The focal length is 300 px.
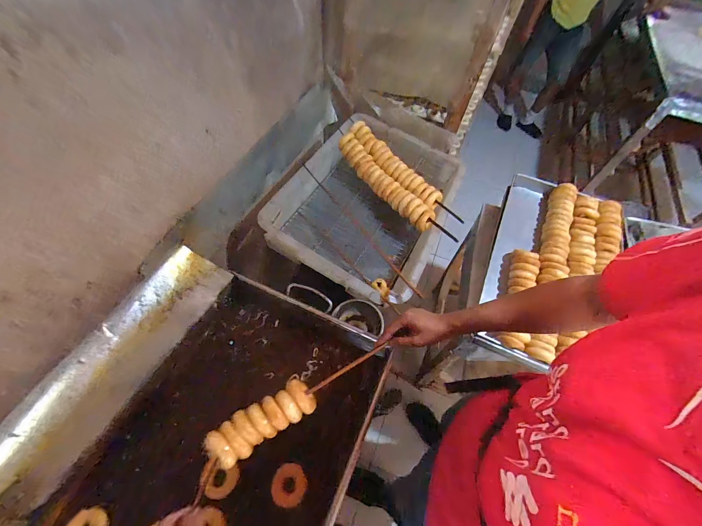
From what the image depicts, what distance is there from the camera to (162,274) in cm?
71.4

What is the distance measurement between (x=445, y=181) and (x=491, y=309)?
2.415 ft

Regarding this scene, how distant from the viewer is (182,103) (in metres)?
0.635

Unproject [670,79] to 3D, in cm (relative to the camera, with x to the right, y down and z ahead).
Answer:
(189.5, -108.9, 177.9)

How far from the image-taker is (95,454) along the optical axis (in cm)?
59.1

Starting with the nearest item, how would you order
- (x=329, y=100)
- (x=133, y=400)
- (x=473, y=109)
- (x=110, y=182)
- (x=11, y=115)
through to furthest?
(x=11, y=115)
(x=110, y=182)
(x=133, y=400)
(x=329, y=100)
(x=473, y=109)

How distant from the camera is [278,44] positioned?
1005 mm

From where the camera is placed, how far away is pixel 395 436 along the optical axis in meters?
1.349

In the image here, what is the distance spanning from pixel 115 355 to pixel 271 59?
3.452 ft

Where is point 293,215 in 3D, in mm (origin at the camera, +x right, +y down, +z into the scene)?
(-187, -156, 978)

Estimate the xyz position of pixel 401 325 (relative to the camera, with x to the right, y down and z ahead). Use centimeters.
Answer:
(10.7, 13.1, 63.1)

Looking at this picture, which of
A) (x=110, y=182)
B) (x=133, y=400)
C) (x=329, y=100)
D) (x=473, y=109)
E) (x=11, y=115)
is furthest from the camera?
(x=473, y=109)

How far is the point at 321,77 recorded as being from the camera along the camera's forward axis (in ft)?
3.740

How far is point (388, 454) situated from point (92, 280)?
4.152 feet

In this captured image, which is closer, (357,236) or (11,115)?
(11,115)

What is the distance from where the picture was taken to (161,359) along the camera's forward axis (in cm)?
68.3

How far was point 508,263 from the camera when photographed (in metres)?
0.930

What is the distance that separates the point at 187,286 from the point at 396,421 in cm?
110.9

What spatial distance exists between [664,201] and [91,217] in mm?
2539

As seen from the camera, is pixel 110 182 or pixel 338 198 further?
pixel 338 198

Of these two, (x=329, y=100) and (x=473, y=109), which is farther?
(x=473, y=109)

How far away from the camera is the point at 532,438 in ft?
1.009

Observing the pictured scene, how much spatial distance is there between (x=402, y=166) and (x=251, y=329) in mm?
697
